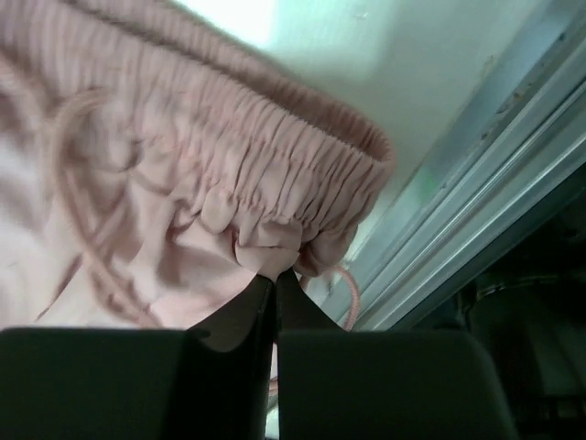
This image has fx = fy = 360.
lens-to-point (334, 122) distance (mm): 130
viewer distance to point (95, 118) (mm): 135
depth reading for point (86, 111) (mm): 132
